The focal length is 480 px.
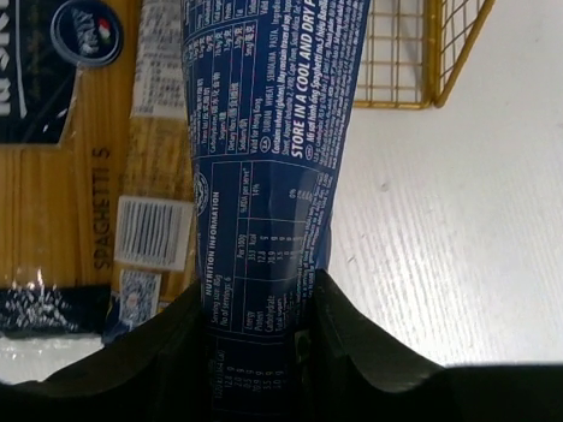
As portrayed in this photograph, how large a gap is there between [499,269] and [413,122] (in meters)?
0.091

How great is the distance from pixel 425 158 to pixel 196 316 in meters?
0.181

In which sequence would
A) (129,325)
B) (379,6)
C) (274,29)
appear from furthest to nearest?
1. (379,6)
2. (129,325)
3. (274,29)

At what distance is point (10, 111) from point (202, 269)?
0.497 ft

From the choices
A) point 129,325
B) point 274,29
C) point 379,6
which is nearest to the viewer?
point 274,29

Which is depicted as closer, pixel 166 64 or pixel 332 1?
pixel 332 1

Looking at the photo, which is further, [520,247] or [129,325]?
[520,247]

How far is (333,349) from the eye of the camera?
0.085m

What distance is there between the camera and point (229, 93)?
0.363ft

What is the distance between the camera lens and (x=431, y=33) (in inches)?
9.77

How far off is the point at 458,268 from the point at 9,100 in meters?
0.232

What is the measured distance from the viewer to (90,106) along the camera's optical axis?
0.217 metres

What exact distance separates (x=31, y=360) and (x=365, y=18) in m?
0.229

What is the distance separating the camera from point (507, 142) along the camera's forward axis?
0.825 ft

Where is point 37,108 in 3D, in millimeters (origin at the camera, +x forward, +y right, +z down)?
(210, -108, -45)

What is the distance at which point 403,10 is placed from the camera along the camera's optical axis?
0.816 feet

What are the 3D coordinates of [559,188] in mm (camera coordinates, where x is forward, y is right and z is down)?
(252, 149, -12)

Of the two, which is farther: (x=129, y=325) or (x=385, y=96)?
(x=385, y=96)

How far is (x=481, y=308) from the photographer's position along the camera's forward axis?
0.250m

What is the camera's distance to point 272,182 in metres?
0.108

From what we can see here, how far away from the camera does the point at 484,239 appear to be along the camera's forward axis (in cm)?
25.1

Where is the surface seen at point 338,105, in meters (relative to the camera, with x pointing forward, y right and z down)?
(0.118, 0.014, -0.026)

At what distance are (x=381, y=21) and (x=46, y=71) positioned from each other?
0.165 meters
